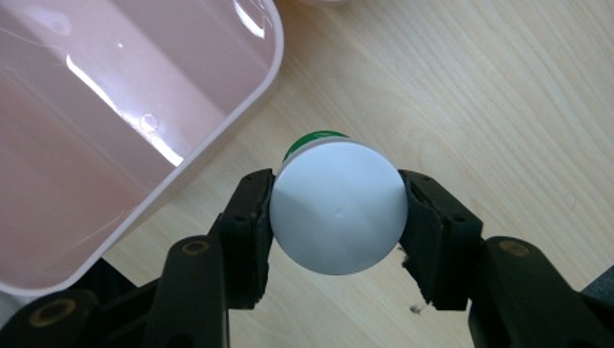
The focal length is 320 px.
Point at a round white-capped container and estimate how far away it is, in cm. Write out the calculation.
Position in the image: (338, 206)
Opposite edges: (307, 268), (368, 147)
Span in the image = sqrt((368 - 307)^2 + (268 - 147)^2) = 136 px
Physical span: about 3.6 cm
Distance from the camera = focal length * physical span / span in the image = 320 * 3.6 / 136 = 8.5 cm
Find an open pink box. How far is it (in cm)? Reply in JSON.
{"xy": [138, 116], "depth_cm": 23.8}
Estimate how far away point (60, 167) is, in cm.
24.1
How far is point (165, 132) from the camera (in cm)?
24.1
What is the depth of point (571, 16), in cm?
24.7
